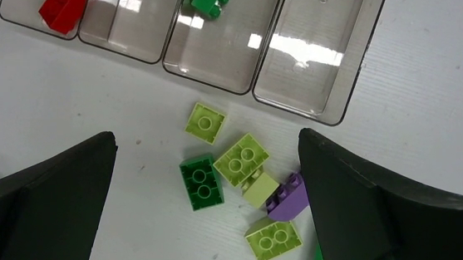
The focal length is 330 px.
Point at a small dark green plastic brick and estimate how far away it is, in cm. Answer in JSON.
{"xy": [200, 177], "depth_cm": 32.2}
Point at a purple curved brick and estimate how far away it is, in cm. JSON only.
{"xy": [288, 200], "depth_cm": 30.1}
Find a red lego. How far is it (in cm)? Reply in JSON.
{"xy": [61, 9], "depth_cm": 30.9}
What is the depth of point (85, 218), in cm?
11.4
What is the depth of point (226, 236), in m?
0.339
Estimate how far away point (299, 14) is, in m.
0.324
